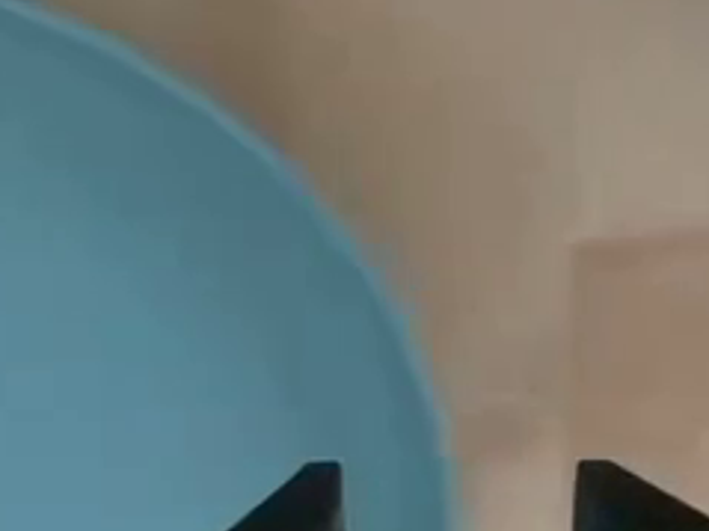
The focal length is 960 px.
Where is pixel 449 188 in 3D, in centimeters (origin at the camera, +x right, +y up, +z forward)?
(1.6, 1.2, 15.9)

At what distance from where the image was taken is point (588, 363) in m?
0.173

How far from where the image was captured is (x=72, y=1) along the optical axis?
0.143m

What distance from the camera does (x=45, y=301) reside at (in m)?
0.154

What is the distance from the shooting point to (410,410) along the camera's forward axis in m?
0.167

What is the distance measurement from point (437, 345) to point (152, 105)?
0.062 meters

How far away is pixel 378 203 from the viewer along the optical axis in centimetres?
15.8

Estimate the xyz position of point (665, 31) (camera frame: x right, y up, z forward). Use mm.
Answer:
(51, 38, 157)

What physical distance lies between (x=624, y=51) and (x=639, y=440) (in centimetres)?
7.2

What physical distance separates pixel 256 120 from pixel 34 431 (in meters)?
0.064

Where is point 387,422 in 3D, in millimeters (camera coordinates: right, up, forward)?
(6, -28, 168)

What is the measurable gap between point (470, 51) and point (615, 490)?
8.3 centimetres

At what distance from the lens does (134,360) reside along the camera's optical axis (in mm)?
160

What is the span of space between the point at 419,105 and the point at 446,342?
0.041m

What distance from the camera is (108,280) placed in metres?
0.155

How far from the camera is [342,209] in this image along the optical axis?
0.158m

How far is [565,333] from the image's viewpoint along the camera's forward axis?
0.559ft

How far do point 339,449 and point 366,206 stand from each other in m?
0.043
